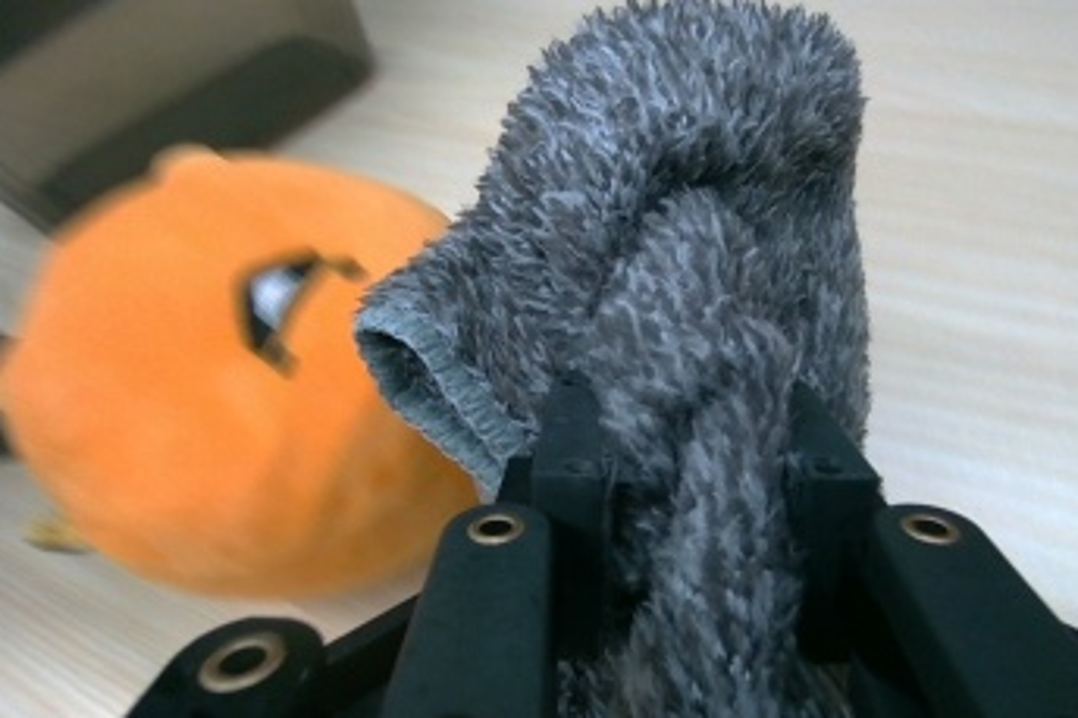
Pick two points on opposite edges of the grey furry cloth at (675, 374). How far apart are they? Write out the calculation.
True span ~ 8.3 cm
Opposite edges: (374, 374), (866, 374)
Apparent span = 866 - 374 = 492 px
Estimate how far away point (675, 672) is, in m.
0.069
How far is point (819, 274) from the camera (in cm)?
10.9
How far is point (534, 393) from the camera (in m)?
0.092
